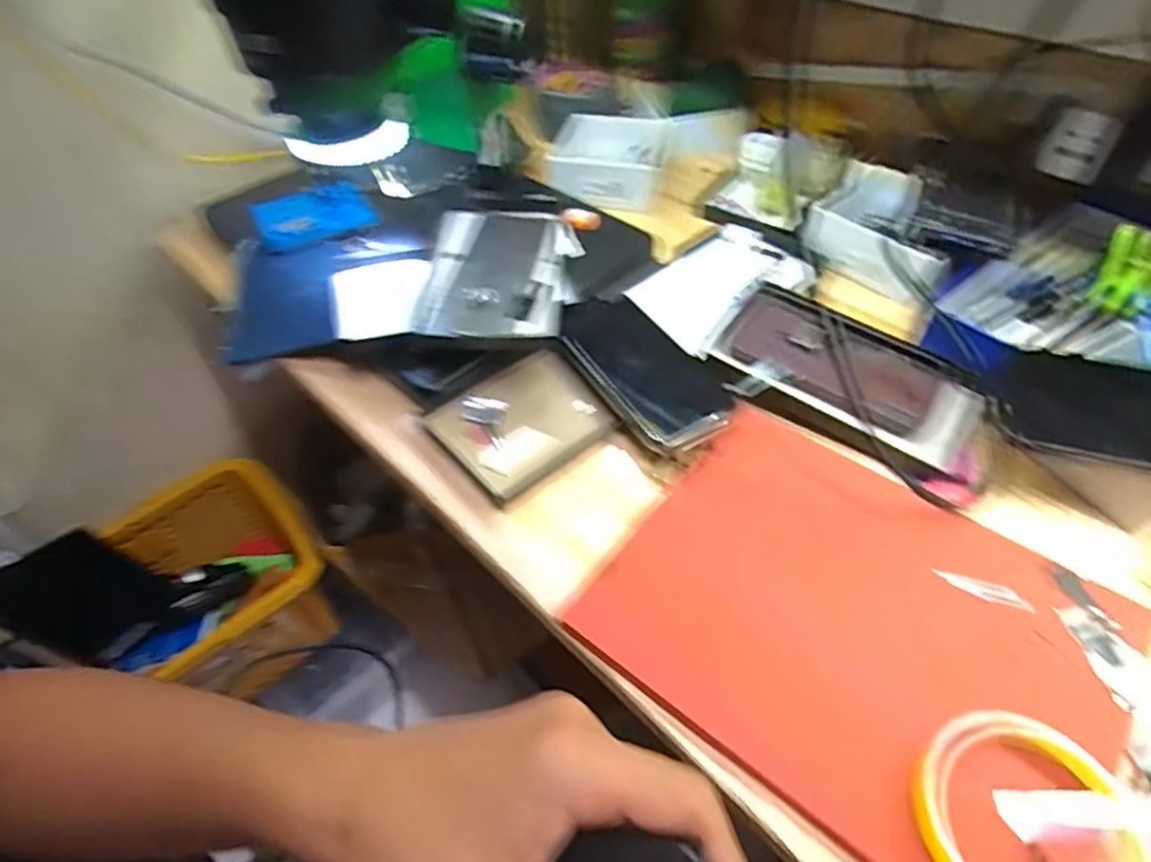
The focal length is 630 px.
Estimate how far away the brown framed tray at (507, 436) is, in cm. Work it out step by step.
Opposite edges: (459, 464), (586, 381)
Actual size ≈ 10.4 cm
Size in pixels = sqrt((586 - 459)^2 + (464 - 381)^2) = 152 px
Distance = focal length * actual size / size in pixels = 630 * 10.4 / 152 = 43.1 cm
